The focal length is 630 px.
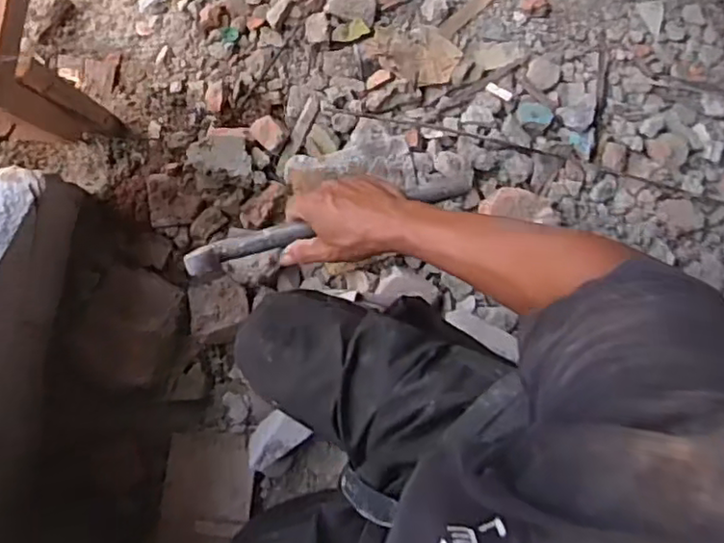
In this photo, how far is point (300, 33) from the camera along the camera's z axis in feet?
3.657

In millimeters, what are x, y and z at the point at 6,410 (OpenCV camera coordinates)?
(-514, 191, 957)

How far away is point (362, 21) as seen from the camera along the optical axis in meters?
1.108

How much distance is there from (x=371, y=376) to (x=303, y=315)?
0.099 m

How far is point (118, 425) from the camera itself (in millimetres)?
1137

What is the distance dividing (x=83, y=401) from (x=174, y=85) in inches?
22.28

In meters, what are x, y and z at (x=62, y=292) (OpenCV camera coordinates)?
(-0.501, 0.027, 1.071)

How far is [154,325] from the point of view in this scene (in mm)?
1096

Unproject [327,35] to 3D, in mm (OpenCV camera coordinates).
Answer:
(-65, -442, 1116)

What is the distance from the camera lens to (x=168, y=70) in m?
1.126

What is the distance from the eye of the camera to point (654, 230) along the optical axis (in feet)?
3.908

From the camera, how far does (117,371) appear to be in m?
1.117

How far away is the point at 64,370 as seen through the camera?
1.082 metres

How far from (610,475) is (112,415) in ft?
3.400

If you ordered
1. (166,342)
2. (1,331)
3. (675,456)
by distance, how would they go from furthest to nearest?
(166,342) > (1,331) > (675,456)

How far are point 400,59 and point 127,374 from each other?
0.735 metres

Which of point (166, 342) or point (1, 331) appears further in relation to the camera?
point (166, 342)

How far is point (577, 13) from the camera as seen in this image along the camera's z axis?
1.195 m

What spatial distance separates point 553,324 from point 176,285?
0.860 metres

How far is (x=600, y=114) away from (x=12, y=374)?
1.094 m

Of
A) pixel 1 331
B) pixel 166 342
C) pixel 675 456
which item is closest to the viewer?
pixel 675 456
